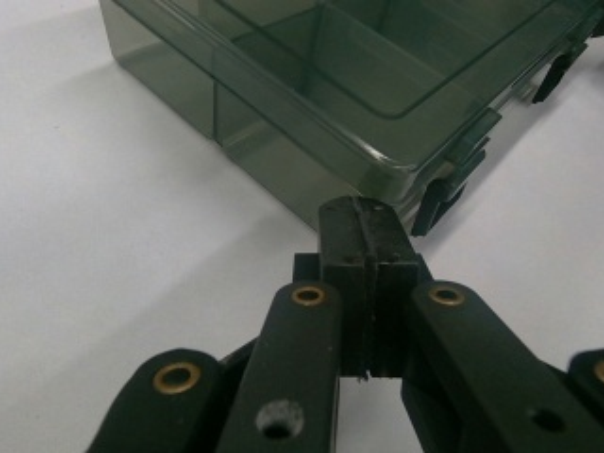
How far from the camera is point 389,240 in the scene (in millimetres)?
79

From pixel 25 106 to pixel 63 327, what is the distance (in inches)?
3.40

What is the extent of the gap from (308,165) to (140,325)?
0.06m

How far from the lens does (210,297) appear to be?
11.7cm

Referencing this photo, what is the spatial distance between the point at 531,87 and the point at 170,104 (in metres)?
0.17

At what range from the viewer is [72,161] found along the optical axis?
13.5 centimetres

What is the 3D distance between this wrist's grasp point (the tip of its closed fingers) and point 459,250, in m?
0.06

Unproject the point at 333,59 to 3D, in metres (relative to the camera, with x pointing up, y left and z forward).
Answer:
(0.059, -0.011, 0.144)

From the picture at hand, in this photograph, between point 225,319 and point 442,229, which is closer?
point 225,319

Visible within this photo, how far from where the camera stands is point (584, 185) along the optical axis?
176mm

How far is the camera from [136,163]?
0.14m

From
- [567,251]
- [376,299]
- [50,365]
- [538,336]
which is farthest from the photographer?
[567,251]

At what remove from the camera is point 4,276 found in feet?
0.36

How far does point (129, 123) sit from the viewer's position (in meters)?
0.15

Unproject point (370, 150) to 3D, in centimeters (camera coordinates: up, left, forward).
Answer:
(1.9, -1.7, 10.0)

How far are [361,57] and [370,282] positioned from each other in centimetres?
9.5

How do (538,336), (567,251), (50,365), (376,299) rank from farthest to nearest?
(567,251), (538,336), (50,365), (376,299)

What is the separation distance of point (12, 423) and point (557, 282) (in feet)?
0.55

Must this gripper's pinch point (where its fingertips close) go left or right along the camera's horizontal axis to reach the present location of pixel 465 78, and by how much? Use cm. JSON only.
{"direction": "right", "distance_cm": 3.8}

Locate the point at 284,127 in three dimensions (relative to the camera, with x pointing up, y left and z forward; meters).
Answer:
(0.026, 0.005, 0.110)

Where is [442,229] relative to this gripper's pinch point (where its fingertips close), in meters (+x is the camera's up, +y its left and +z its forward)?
(0.001, -0.039, 0.036)

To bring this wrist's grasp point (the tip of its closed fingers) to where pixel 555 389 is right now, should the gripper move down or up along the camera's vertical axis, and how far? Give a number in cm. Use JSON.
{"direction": "down", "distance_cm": 1.8}

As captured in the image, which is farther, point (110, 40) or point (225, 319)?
point (110, 40)

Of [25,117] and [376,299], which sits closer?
[376,299]

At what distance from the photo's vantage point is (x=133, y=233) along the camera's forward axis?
0.408 feet

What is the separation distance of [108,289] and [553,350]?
136mm

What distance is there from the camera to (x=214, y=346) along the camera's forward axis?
0.11 m
